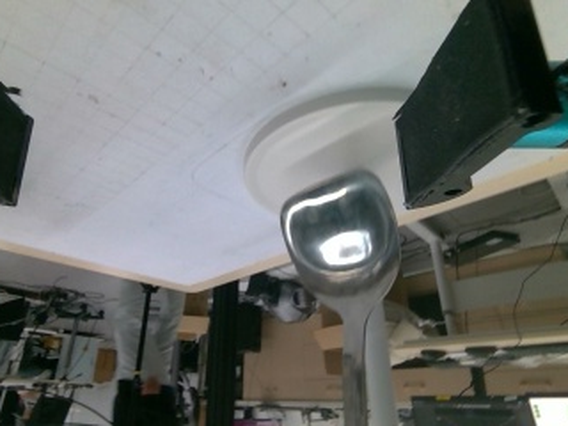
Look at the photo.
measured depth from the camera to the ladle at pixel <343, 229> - 10.7 inches
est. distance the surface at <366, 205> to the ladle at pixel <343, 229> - 0.9 inches
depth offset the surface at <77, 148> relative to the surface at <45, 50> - 3.7 inches
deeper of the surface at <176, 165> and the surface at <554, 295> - the surface at <554, 295>
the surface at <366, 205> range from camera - 10.7 inches
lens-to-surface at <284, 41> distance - 9.7 inches
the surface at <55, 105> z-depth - 11.3 inches
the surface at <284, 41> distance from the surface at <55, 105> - 7.3 inches
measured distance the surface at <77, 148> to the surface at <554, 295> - 74.0 inches
